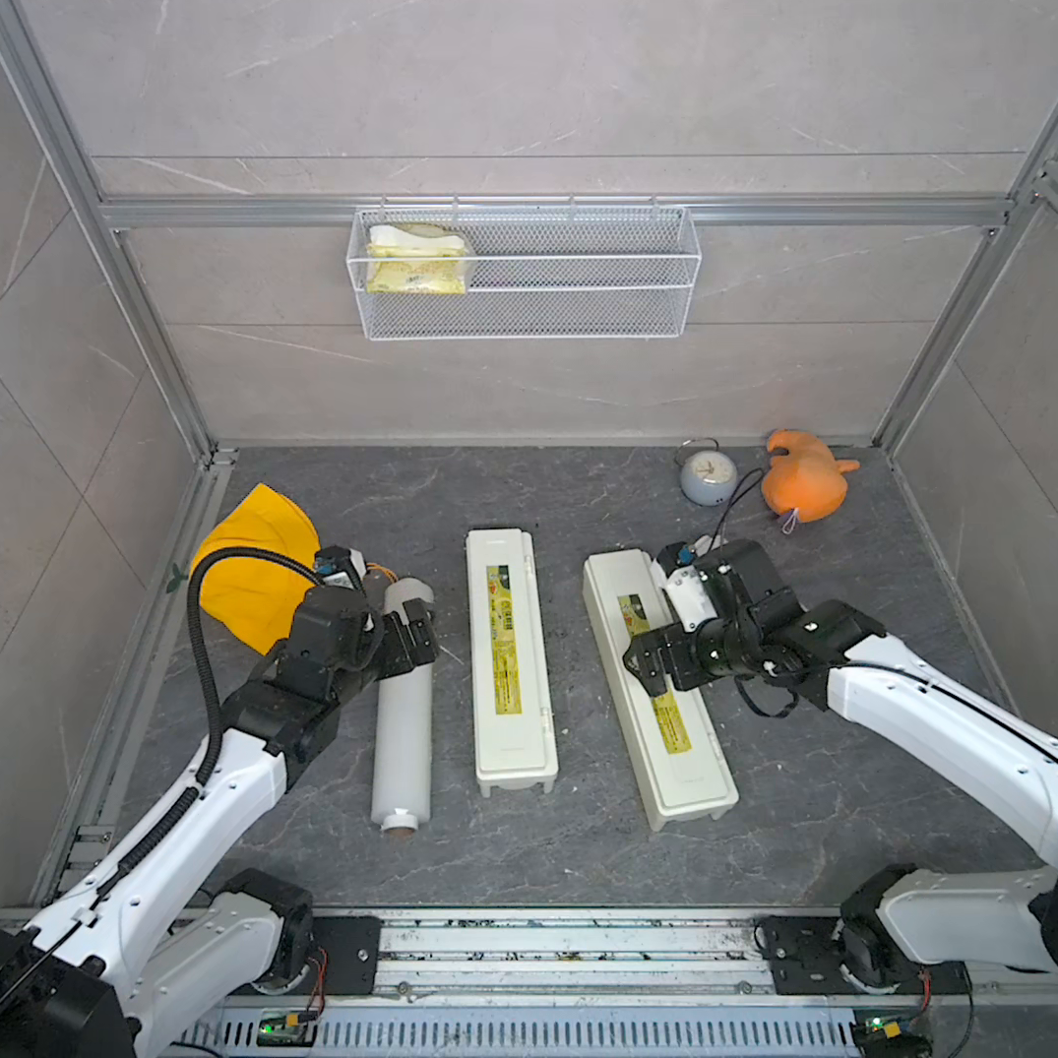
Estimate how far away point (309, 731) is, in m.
0.580
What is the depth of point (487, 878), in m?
0.805
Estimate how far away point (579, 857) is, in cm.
82.1
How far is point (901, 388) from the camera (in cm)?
118.0
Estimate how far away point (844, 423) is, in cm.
125.2
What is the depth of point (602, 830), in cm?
83.6
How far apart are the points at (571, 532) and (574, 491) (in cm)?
8.2
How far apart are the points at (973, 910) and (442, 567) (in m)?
0.732
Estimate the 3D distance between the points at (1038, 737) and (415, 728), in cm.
62.0
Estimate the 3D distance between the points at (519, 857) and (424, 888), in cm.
11.0
